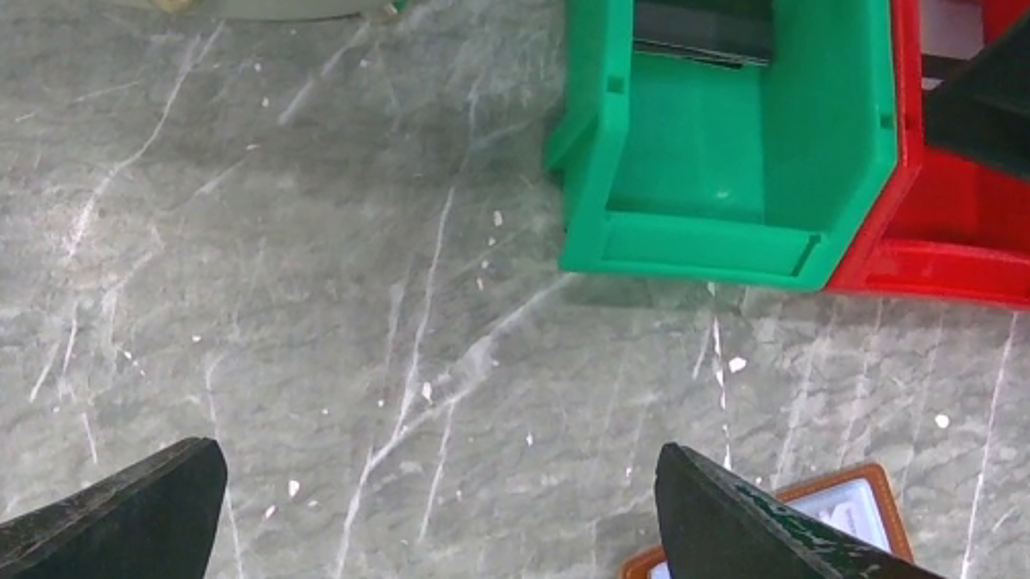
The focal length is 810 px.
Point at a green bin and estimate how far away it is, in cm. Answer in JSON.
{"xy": [705, 172], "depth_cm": 37.6}
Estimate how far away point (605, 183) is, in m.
0.30
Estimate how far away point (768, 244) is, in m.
0.33
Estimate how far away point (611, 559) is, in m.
0.35
